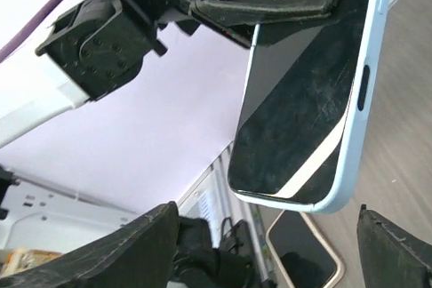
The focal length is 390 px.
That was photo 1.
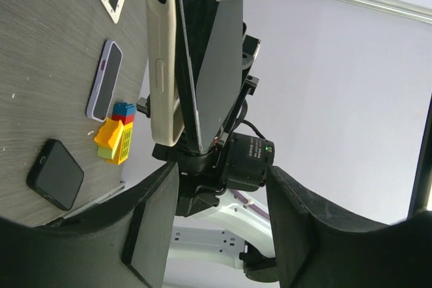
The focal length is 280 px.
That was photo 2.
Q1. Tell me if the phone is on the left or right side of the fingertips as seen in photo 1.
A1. Right.

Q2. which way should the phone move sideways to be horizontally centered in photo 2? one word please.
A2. Right.

